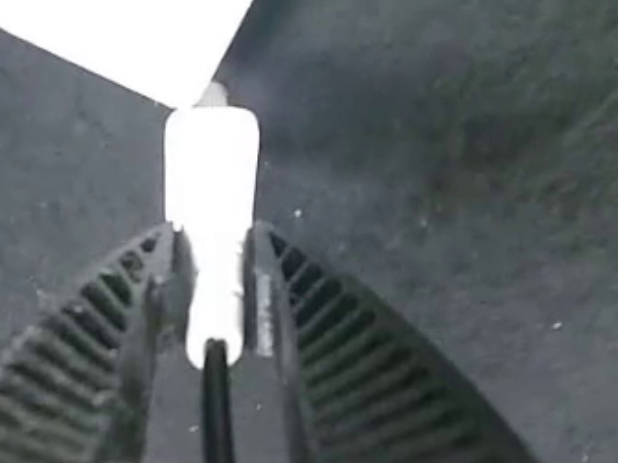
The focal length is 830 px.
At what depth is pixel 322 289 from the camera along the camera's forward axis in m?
0.117

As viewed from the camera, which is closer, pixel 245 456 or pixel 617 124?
pixel 617 124

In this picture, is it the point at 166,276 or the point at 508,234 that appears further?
the point at 508,234

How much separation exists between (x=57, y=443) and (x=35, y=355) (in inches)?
0.58

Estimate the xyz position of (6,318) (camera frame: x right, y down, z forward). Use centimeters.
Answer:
(-6.6, 1.9, 18.3)

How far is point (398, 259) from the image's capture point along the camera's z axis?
0.171 meters

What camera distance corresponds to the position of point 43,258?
0.567 feet

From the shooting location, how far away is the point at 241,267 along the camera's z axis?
5.30 inches

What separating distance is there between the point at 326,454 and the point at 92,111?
0.087 m

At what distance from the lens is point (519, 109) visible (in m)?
0.149

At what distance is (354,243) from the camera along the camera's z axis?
0.552ft

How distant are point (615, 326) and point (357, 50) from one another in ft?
0.272

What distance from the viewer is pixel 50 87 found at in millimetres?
149

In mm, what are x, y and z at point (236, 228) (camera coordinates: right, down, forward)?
(-12, 0, 134)

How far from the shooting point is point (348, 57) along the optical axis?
0.472ft

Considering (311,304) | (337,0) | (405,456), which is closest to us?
(405,456)

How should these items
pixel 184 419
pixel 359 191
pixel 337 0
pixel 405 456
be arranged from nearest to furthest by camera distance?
1. pixel 405 456
2. pixel 337 0
3. pixel 359 191
4. pixel 184 419

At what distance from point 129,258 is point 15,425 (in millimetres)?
38

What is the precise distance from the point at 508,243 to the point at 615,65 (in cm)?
4.1

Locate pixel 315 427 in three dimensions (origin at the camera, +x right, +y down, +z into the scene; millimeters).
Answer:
(1, 21, 93)

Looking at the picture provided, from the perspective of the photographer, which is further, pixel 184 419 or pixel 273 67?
pixel 184 419

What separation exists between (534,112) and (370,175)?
31mm

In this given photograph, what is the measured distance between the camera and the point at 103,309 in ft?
0.366
